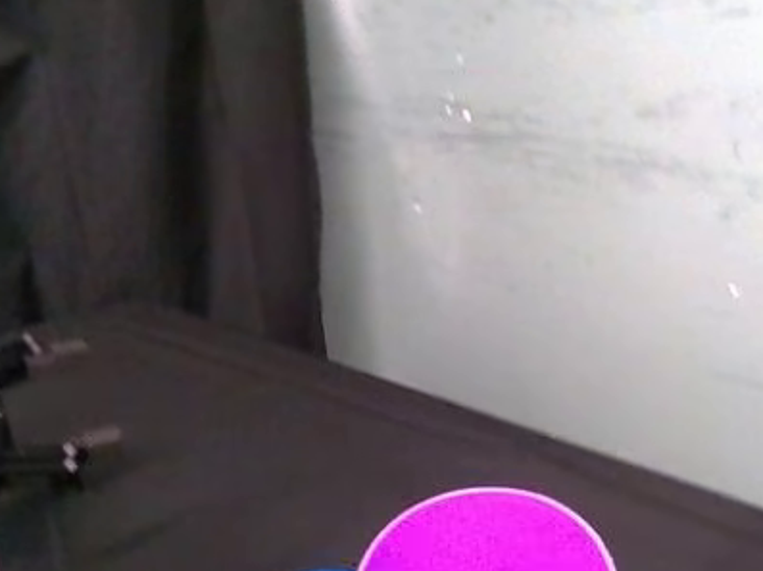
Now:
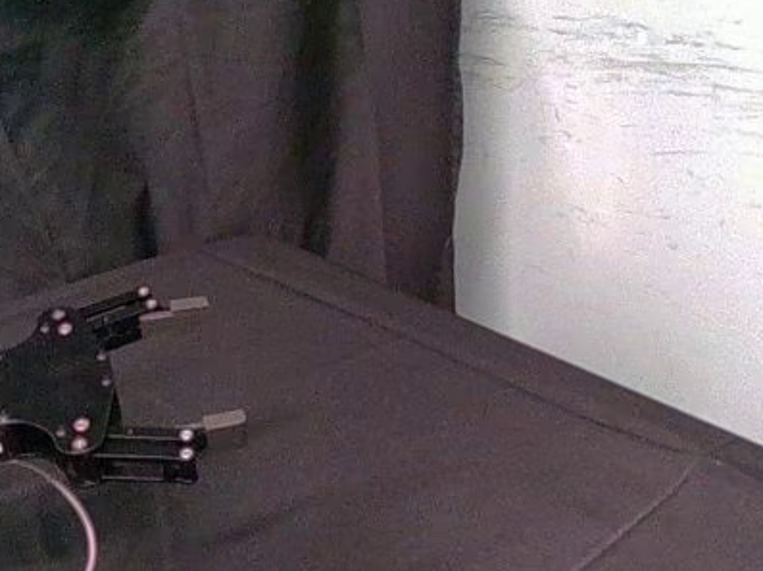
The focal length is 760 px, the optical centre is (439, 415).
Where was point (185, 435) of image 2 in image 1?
[69, 449]
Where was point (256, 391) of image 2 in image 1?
[139, 430]
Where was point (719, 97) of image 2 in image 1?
[533, 162]
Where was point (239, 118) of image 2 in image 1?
[116, 194]
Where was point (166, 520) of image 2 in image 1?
[58, 540]
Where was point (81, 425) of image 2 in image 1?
out of view
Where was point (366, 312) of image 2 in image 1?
[239, 359]
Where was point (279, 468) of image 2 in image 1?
[160, 490]
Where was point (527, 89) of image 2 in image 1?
[378, 160]
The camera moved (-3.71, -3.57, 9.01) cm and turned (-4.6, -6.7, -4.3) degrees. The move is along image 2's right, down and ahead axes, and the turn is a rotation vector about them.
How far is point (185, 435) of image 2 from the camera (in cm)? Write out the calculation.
Match in image 1: (69, 449)
Lens distortion: small
With the camera's turn undone = (69, 449) rotated by (4.6, 6.7, 4.3) degrees = (174, 364)
Parallax in y = 364 - 435 = -71 px
Pixels from centre = 364 - 415 = -51 px
Depth = (focal length · move down - pixels from centre · move ahead) / parallax = (760 · (-3.57) - (-51) · 9.01) / (-71) = (-2713.2 - (-459.51)) / (-71) = -2253.69 / (-71) = 31.7 cm
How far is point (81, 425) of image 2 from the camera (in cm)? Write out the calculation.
Match in image 1: out of view, so can't triangulate
Estimated depth ≈ 31.3 cm
